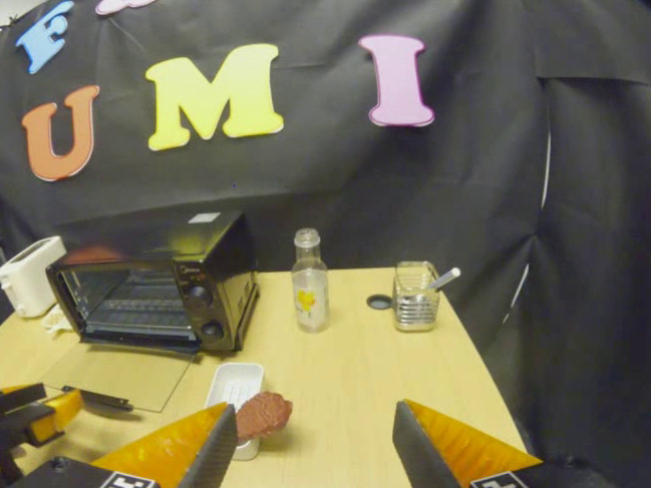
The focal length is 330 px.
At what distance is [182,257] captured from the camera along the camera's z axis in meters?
0.41

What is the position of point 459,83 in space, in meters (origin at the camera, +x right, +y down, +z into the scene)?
(0.342, -0.476, 0.665)

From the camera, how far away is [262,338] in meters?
0.51

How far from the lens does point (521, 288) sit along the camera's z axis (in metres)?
0.85

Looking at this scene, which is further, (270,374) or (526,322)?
(526,322)

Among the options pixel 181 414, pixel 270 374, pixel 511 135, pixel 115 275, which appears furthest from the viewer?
pixel 511 135

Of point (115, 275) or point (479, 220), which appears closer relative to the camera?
point (115, 275)

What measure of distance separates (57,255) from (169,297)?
1.479 feet

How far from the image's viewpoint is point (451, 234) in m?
0.80

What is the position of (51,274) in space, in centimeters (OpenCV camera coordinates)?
(-48.7, 3.9, 41.0)

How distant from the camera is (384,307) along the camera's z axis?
0.58 meters

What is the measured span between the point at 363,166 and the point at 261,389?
59.5cm

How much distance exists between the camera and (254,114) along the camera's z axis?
2.300ft

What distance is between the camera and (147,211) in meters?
0.76

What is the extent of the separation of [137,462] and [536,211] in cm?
98.1

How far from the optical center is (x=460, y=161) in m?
0.73

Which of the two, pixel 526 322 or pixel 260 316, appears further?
pixel 526 322

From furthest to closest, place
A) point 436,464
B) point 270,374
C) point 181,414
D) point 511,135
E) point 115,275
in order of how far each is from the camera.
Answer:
1. point 511,135
2. point 115,275
3. point 270,374
4. point 181,414
5. point 436,464

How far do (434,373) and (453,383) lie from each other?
0.114 feet

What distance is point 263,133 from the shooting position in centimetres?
71.8

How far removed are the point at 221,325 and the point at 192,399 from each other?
0.13 meters

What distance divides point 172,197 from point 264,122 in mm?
321

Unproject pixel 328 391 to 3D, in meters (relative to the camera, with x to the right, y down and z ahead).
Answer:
(0.006, 0.224, 0.387)
